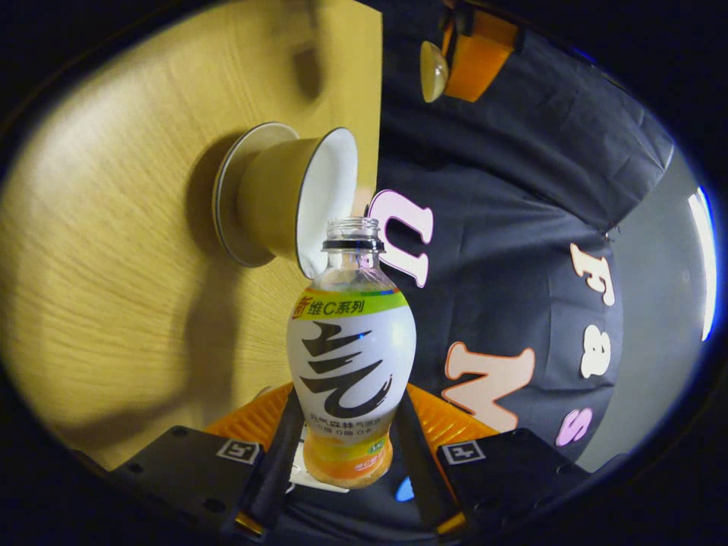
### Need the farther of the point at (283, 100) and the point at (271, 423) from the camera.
point at (283, 100)

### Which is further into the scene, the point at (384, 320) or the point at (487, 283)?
point at (487, 283)

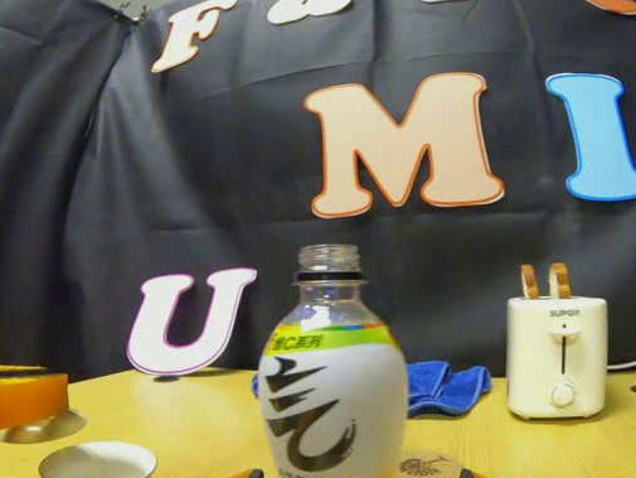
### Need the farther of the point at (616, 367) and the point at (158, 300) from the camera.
point at (158, 300)

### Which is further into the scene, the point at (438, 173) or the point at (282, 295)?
point at (282, 295)

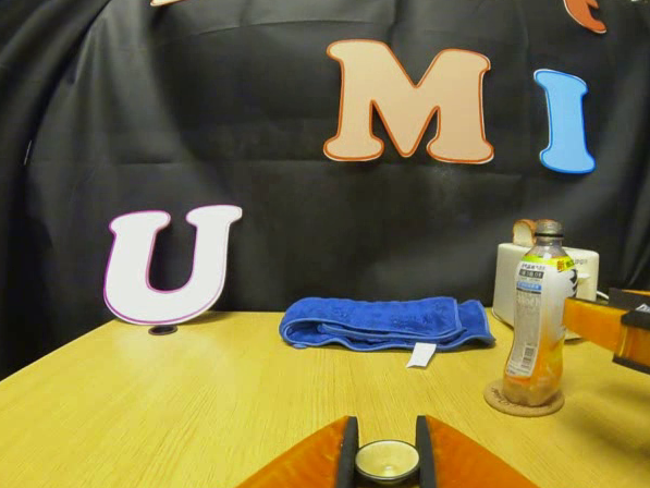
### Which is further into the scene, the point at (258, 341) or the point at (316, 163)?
point at (316, 163)

